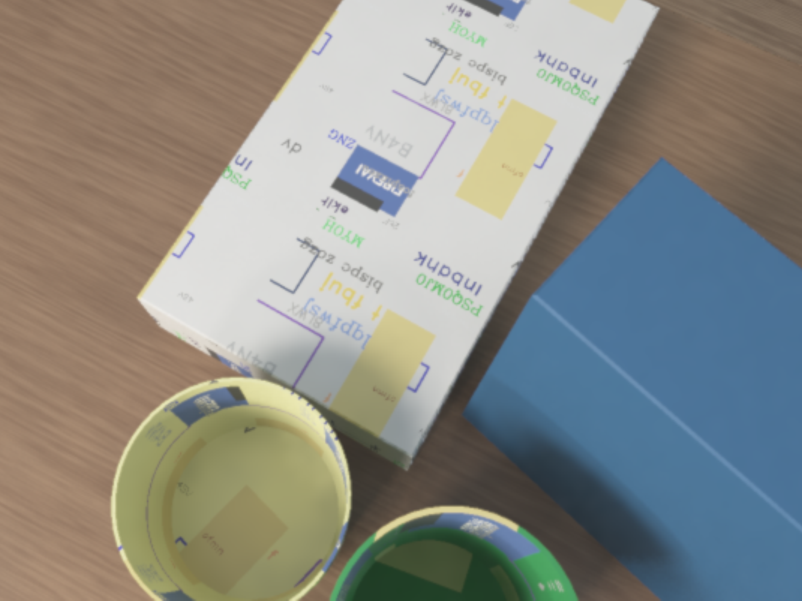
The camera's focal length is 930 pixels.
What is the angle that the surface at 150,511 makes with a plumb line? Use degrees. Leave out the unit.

5

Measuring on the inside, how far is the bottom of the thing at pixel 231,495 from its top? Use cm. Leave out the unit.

7.2

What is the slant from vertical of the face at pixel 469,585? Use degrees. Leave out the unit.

90

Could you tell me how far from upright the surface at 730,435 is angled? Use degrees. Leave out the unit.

90

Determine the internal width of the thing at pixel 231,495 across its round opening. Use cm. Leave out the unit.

7.9

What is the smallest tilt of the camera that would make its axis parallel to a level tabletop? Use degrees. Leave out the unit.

74

